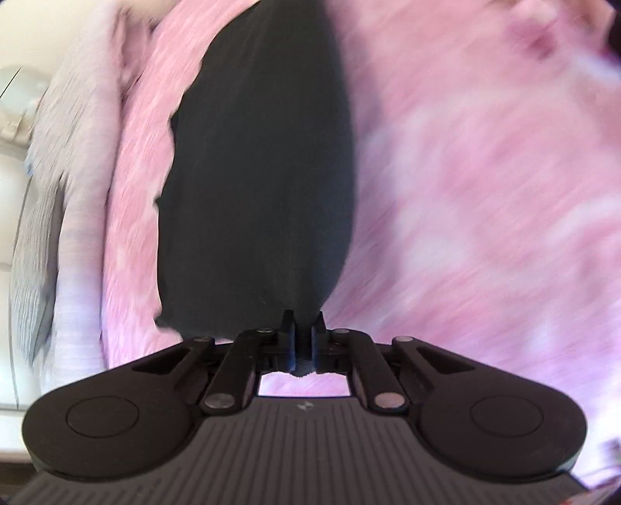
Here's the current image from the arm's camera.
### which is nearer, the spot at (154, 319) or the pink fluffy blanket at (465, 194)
The pink fluffy blanket at (465, 194), it seems.

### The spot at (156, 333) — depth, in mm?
357 mm from the camera.

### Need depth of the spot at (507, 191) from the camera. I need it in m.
0.153 m or so.

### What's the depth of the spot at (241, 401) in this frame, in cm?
Around 6.1 cm.

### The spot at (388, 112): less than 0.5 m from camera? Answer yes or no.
Yes

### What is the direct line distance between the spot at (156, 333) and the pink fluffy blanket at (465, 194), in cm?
~39.6 cm

